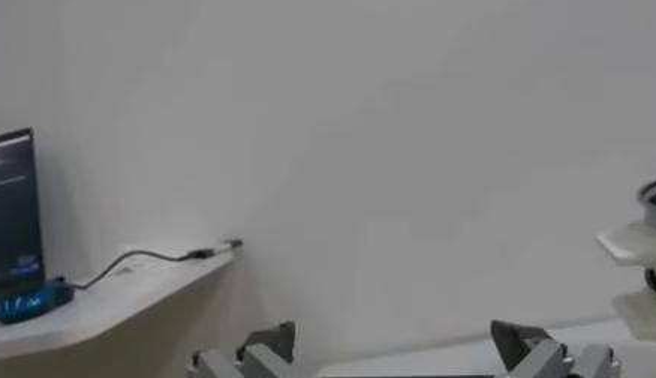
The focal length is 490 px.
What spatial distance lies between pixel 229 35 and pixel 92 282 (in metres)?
0.401

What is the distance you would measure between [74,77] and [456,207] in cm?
62.7

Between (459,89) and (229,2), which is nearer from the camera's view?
(459,89)

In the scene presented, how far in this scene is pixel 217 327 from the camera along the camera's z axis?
0.796 m

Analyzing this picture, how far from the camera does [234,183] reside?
0.768 m

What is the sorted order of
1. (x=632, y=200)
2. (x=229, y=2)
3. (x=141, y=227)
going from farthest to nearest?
(x=141, y=227) > (x=229, y=2) > (x=632, y=200)

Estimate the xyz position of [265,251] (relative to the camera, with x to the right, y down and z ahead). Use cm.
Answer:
(-9.5, 9.6, 76.5)

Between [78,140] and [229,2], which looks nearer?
[229,2]

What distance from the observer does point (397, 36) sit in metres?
0.691

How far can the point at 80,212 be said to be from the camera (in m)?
0.836

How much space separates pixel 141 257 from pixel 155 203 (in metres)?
0.087

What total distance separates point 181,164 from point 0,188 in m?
0.297

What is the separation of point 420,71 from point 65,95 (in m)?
0.562

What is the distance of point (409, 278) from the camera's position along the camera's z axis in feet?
2.357

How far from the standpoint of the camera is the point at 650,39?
2.008 ft

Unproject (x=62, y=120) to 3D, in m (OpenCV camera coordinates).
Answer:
(-0.424, -0.108, 0.828)

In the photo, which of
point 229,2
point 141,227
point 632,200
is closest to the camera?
point 632,200

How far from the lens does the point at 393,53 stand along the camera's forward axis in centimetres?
69.4

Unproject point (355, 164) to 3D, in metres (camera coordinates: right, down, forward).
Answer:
(0.041, -0.035, 0.721)

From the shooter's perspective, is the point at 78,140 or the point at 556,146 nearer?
the point at 556,146

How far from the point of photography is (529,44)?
64.9cm

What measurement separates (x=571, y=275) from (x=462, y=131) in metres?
0.256

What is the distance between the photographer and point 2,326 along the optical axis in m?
0.547
